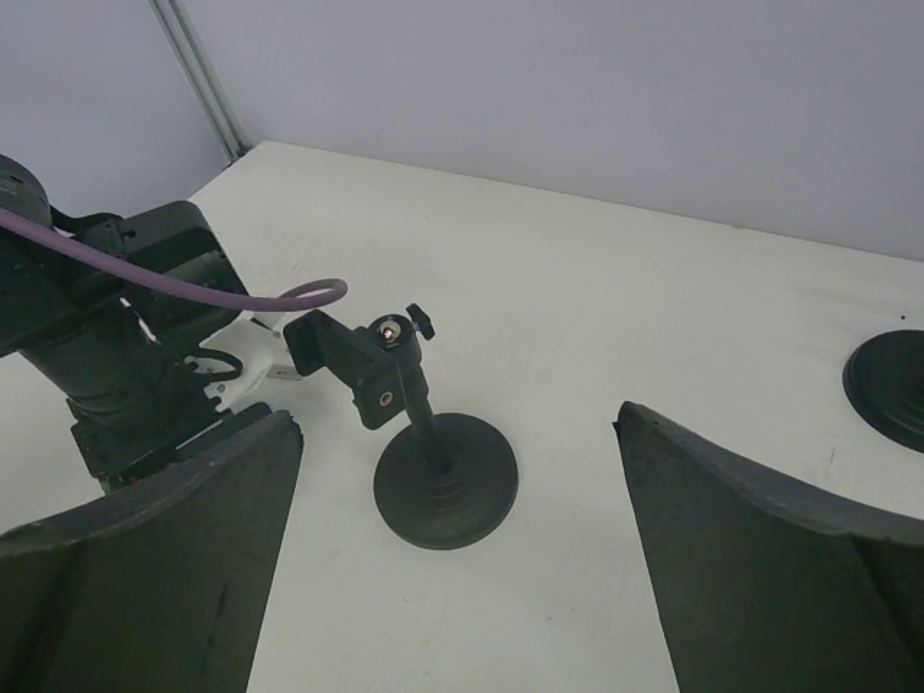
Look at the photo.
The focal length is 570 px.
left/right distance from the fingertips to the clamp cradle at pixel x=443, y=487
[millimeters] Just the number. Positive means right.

-13

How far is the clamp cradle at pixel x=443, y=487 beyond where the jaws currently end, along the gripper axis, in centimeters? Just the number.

10.8

